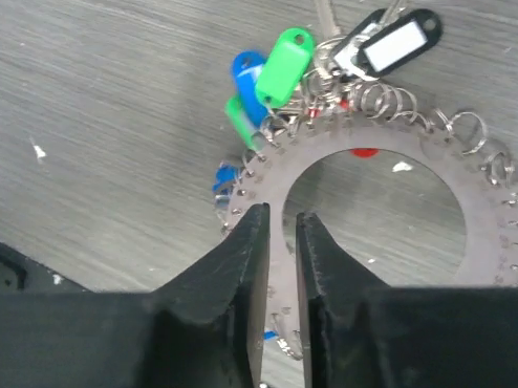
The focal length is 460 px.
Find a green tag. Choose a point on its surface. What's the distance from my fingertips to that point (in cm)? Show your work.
Where the fingertips would meet: at (280, 219), depth ≈ 14.9 cm
Green tag: at (290, 54), depth ≈ 25.4 cm
Forward = object depth − fingertip depth = 25.4 − 14.9 = 10.5 cm
Right of the fingertips ≈ 0.3 cm
Down from the fingertips ≈ -8.0 cm
Total distance = √(forward² + right² + down²) = √(10.5² + 0.3² + (-8.0)²) = 13.2 cm
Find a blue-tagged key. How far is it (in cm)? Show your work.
Position in the image: (247, 63)
Edges: (247, 50), (250, 121)
Span in pixels = √((250 − 247)² + (121 − 50)²) = 71 px
Physical span ≈ 4.2 cm
Distance = focal length × physical span / span in pixels = 460 × 4.2 / 71 = 27.2 cm
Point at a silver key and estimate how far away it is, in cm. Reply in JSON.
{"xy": [330, 29], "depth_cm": 25.6}
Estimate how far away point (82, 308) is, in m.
0.034
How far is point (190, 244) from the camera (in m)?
0.326
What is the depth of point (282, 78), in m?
0.258
